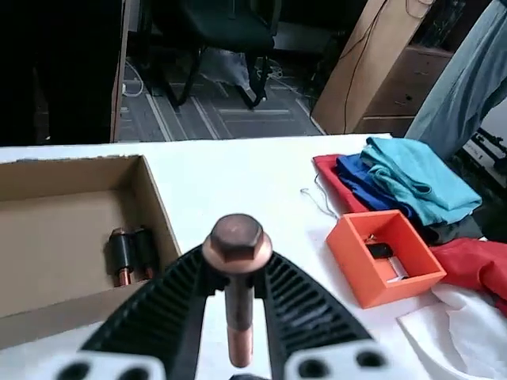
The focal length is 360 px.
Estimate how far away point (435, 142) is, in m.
1.204
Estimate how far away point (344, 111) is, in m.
1.839
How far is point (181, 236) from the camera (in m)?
0.406
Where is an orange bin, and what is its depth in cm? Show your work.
Pixel: (367, 273)
Edges: (361, 212), (407, 297)
Size in the image = sqrt((407 - 361)^2 + (297 - 212)^2) = 97 px
Physical size ≈ 11.3 cm
Depth = focal length * physical size / size in the image = 360 * 11.3 / 97 = 41.9 cm
